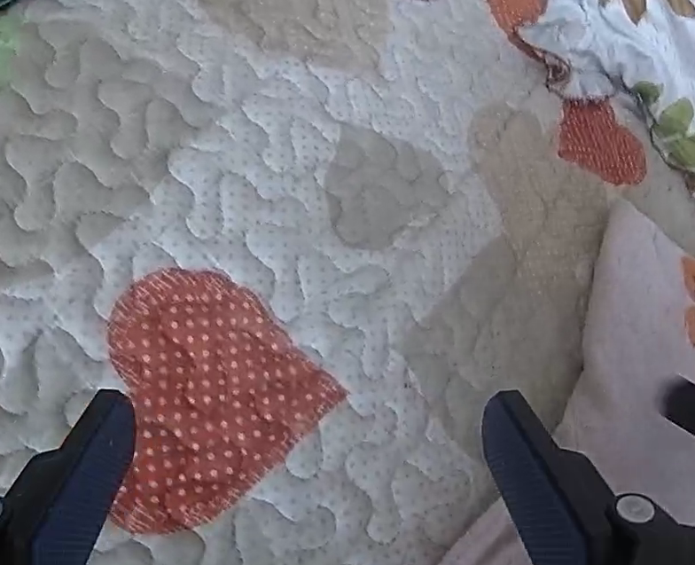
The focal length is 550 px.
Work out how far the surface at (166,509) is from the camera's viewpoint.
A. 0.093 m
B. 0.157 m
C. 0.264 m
B. 0.157 m
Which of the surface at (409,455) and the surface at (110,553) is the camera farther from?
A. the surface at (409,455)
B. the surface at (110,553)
A. the surface at (409,455)
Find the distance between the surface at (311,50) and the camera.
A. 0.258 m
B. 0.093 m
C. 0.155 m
A. 0.258 m
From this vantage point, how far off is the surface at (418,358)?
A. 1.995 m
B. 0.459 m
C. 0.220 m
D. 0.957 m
C. 0.220 m
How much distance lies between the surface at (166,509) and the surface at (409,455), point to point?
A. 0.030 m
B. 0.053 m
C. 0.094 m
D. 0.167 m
C. 0.094 m
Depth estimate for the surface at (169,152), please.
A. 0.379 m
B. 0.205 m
B. 0.205 m
